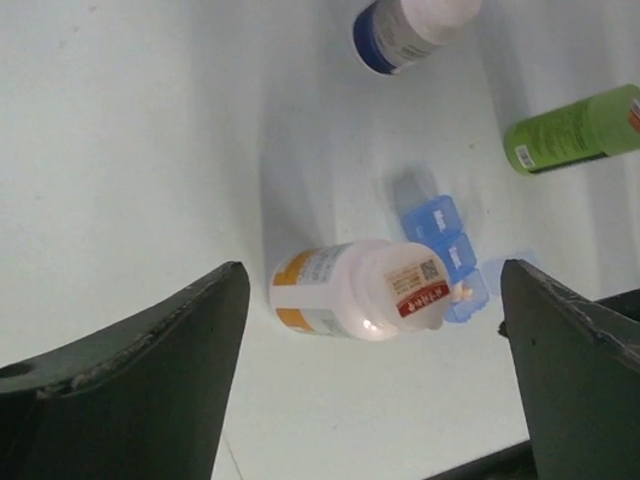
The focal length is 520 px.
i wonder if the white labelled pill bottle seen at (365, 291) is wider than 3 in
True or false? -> false
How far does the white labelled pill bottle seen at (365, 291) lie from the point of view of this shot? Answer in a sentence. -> It's roughly 8.9 in from the lens.
